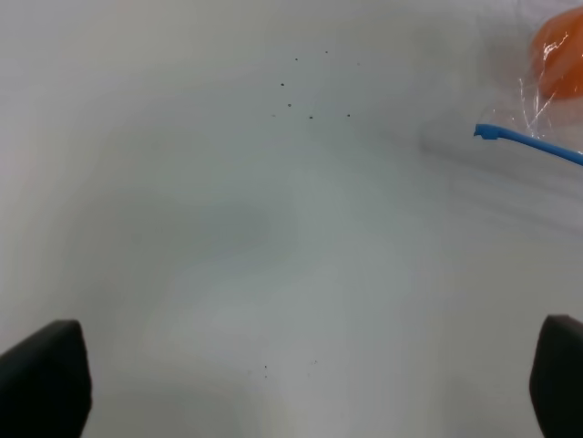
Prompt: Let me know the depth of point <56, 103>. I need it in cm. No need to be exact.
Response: 47 cm

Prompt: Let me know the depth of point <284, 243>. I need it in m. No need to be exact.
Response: 0.41 m

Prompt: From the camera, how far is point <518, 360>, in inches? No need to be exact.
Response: 14 in

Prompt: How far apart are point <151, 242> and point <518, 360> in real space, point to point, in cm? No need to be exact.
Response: 26 cm

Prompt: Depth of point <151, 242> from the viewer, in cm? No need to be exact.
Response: 40 cm

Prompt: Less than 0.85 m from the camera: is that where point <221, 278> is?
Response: Yes

